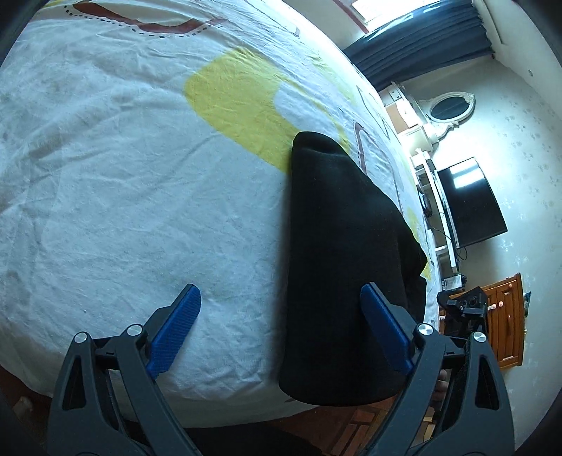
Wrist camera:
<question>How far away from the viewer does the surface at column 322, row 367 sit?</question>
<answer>0.107 metres from the camera.</answer>
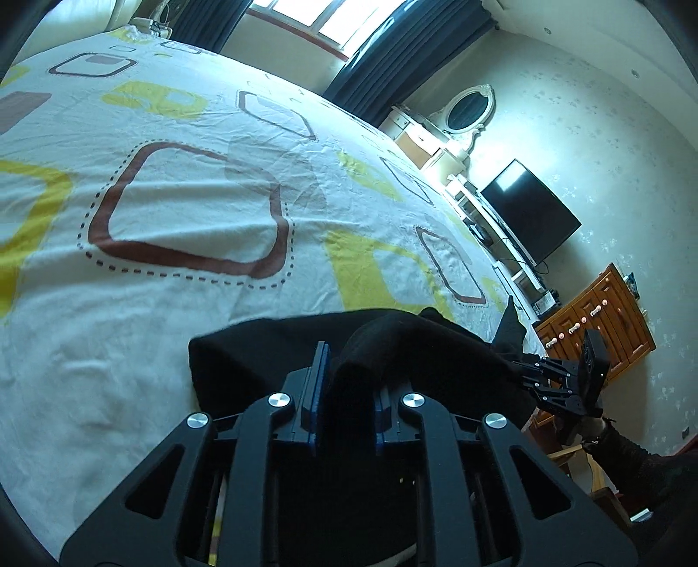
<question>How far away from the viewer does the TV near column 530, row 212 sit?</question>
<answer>1.715 metres from the camera.</answer>
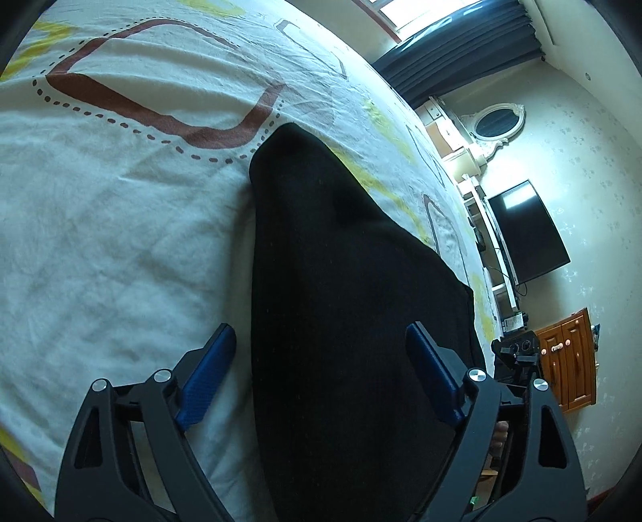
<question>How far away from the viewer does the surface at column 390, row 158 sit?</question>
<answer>0.426 metres from the camera.</answer>
